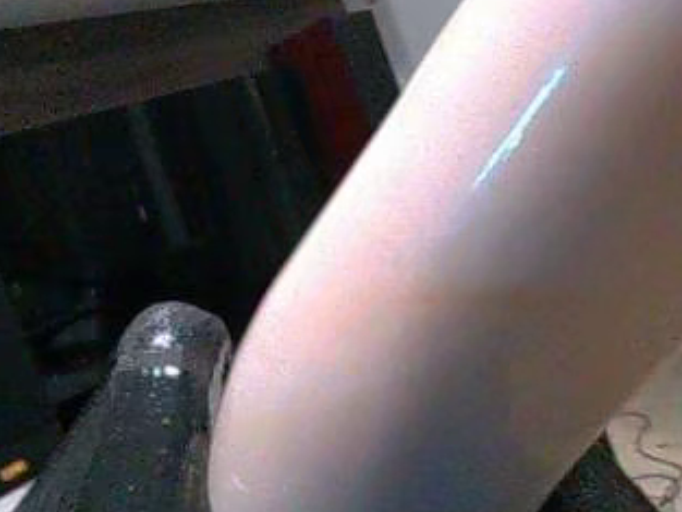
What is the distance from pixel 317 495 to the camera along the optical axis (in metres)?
0.059

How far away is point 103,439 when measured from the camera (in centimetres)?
6.4

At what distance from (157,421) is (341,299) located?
1.8 centimetres

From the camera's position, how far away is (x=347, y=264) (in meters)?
0.060

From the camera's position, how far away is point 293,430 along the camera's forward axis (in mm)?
60

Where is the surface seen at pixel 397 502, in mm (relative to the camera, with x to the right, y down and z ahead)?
(4, 16, 59)

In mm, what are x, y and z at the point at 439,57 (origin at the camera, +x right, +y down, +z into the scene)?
(7, -14, 63)

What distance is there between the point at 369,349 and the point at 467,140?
0.015m

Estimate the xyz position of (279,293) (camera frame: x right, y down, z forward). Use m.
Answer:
(-0.005, 0.003, 0.066)

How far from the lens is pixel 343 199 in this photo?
63mm

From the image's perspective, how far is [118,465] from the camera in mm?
61

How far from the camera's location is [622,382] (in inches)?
2.34

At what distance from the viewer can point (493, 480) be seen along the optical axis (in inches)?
2.32

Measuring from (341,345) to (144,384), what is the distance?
0.067 feet

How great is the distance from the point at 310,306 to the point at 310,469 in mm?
11

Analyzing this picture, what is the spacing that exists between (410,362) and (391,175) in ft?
0.042

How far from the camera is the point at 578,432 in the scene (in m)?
0.060
